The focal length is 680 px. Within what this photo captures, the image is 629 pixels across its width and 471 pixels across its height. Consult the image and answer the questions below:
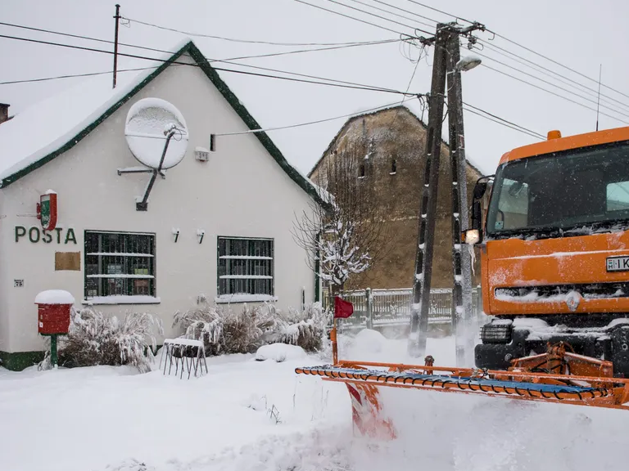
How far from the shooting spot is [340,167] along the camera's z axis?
87.1 feet

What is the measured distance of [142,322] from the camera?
13307mm

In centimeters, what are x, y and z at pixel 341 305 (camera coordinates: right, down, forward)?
(25, 65, 626)

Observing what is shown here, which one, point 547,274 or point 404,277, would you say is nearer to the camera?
point 547,274

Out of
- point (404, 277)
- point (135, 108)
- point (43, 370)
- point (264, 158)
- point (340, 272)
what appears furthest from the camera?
point (404, 277)

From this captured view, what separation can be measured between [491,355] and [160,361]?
7551 millimetres

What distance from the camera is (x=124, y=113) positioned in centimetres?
1408

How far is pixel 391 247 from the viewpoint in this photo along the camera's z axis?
29300 millimetres

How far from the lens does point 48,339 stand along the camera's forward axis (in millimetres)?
12552

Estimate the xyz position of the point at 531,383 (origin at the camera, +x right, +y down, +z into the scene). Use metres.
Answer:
(1.51, 1.03, 4.65)

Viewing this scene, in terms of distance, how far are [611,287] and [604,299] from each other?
12 centimetres

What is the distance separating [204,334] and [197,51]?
6.22 meters

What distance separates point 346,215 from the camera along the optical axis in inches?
799

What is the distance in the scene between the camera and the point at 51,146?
12798 mm

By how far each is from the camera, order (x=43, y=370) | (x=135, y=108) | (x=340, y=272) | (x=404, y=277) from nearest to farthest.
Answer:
(x=43, y=370)
(x=135, y=108)
(x=340, y=272)
(x=404, y=277)

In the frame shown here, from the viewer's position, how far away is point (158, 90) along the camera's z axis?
14.7 meters

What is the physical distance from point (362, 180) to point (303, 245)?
11.8 m

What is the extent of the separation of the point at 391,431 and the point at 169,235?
9.12m

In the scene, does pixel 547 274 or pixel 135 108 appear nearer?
pixel 547 274

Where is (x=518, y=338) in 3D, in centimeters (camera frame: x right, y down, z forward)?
(187, 95, 615)

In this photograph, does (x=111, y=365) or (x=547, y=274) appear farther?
(x=111, y=365)

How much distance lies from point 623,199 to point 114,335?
8994 millimetres

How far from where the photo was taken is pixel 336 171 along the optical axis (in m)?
24.3
